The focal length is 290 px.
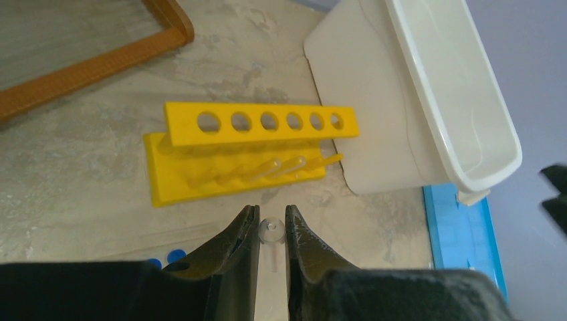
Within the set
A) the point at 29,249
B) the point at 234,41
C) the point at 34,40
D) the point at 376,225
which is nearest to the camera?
the point at 29,249

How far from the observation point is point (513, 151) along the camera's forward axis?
42.7cm

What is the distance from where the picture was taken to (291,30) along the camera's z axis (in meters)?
0.478

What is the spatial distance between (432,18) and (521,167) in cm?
41.0

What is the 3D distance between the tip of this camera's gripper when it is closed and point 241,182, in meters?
0.199

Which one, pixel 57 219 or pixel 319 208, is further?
pixel 319 208

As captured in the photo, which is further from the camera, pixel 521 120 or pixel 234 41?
pixel 521 120

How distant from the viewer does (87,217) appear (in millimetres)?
262

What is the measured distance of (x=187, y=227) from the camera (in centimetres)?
30.9

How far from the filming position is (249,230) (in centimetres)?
10.5

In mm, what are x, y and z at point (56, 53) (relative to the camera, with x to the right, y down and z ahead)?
(-221, -106, 272)

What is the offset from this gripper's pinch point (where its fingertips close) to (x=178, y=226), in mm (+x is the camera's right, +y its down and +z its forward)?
(-108, 43, 155)

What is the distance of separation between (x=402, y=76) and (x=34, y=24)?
38.0cm

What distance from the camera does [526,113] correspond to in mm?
631

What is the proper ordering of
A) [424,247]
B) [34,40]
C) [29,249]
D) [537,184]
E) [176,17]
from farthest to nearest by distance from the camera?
[537,184], [424,247], [176,17], [34,40], [29,249]

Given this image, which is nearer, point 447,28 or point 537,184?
point 447,28

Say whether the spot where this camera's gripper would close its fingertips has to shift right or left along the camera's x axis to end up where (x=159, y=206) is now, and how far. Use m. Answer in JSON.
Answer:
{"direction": "left", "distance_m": 0.125}

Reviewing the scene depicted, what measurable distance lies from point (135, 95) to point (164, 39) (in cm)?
7.0

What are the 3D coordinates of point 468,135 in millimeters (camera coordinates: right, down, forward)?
(302, -47, 477)

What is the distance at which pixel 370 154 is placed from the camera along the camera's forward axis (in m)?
0.400

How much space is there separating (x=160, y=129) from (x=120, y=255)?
134 millimetres

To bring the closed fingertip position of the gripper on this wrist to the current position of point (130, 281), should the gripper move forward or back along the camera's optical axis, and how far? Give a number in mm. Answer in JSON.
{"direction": "back", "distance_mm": 117}

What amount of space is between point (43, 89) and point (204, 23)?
211 mm

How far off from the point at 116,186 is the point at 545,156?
2.599ft

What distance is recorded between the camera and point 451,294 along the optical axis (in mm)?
31

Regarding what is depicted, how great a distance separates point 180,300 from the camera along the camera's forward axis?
0.140 feet

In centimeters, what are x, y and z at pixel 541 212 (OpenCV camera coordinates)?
(55.3, 10.8, 62.0)
